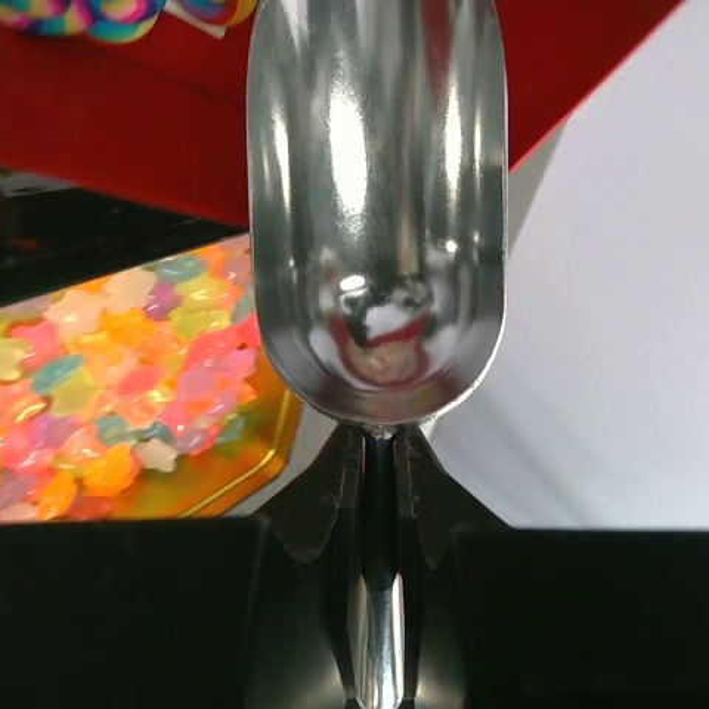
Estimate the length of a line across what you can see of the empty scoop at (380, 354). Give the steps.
Physical size ~ 5.0 cm
Endpoints: (269, 354), (494, 354)
Apparent size = 494 - 269 = 225 px
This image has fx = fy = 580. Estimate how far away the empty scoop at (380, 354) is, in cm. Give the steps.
Distance from the camera = focal length * physical size / apparent size = 580 * 5.0 / 225 = 12.9 cm
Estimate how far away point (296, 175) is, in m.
0.118
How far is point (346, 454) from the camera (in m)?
0.108
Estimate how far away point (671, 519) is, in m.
0.588
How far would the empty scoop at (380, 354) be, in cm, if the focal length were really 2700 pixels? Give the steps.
Distance from the camera = focal length * physical size / apparent size = 2700 * 5.0 / 225 = 60.0 cm
